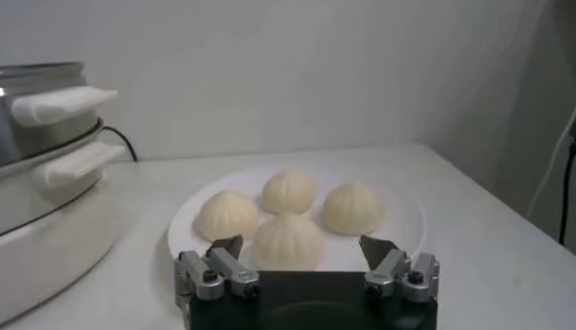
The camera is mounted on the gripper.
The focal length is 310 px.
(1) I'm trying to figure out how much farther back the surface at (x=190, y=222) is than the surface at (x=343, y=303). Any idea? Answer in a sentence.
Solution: How much farther the surface at (x=190, y=222) is than the surface at (x=343, y=303) from the camera: 10.9 inches.
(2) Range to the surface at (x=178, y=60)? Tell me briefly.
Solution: The surface at (x=178, y=60) sits 23.7 inches from the camera.
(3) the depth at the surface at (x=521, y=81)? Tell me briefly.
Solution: The surface at (x=521, y=81) is at a depth of 24.7 inches.
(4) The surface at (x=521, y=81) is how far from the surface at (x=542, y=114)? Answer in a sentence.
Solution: The distance from the surface at (x=542, y=114) to the surface at (x=521, y=81) is 3.7 inches.
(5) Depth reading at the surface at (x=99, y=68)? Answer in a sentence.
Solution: In this image, the depth of the surface at (x=99, y=68) is roughly 23.9 inches.
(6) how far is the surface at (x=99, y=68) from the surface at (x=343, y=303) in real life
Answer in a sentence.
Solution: The 3D distance between the surface at (x=343, y=303) and the surface at (x=99, y=68) comes to 26.1 inches.
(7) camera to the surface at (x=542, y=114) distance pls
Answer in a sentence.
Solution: Seen from the camera, the surface at (x=542, y=114) lies at a depth of 25.7 inches.
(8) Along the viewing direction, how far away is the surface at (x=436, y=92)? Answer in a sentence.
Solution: From where the picture was taken, the surface at (x=436, y=92) is about 24.9 inches away.
